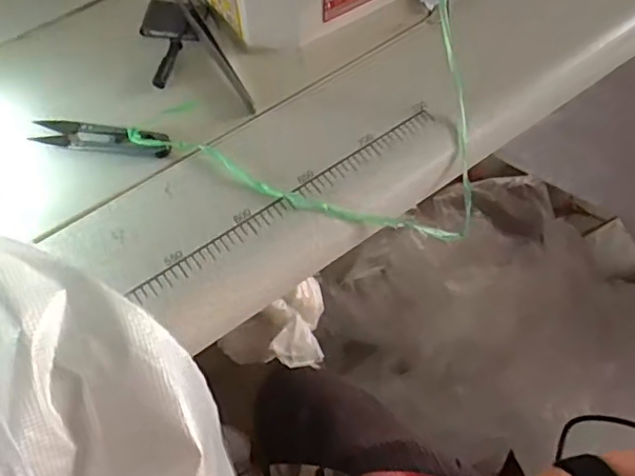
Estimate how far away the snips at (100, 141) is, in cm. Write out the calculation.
Edges: (28, 138), (167, 156)
Actual span ≈ 9.5 cm
Apparent span = √((167 − 28)² + (156 − 138)²) = 140 px
Focal length ≈ 600 px
Distance = focal length × actual span / apparent span = 600 × 9.5 / 140 = 40.7 cm
